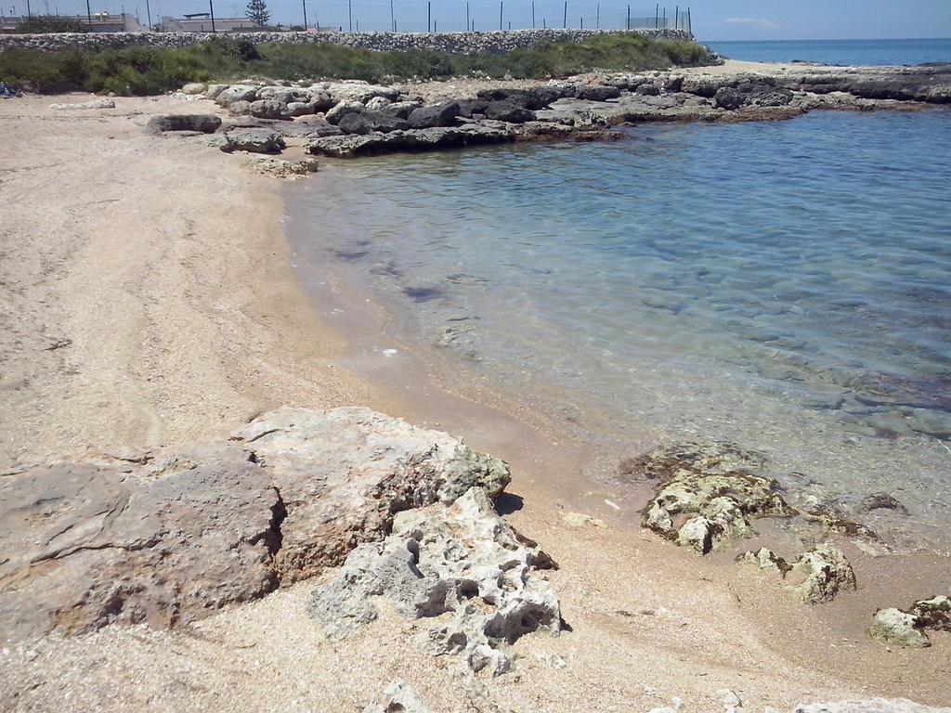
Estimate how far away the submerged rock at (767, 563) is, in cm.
423.8
